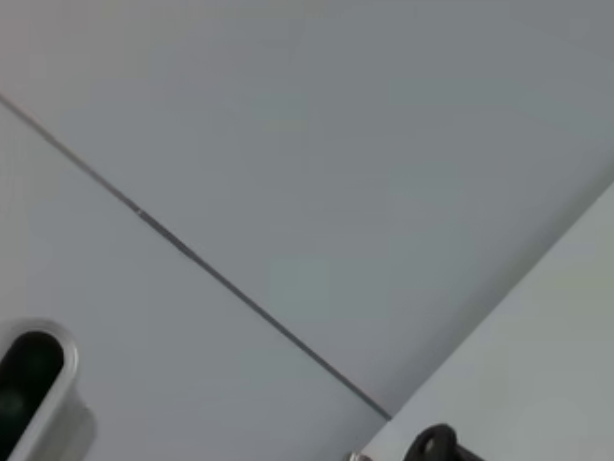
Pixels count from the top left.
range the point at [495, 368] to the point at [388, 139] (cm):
16.0
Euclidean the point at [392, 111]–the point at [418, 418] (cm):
19.9
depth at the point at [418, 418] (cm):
73.1
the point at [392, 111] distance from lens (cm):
71.8
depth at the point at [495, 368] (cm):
70.3
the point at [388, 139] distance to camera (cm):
72.3
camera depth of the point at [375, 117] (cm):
71.7
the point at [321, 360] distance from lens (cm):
75.0
